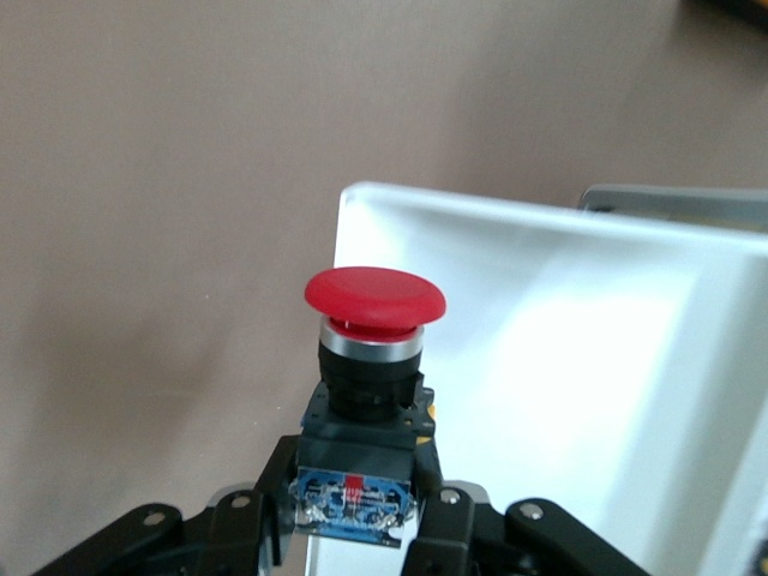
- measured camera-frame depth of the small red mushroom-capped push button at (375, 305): 12.6 cm
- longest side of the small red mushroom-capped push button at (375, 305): 3.9 cm
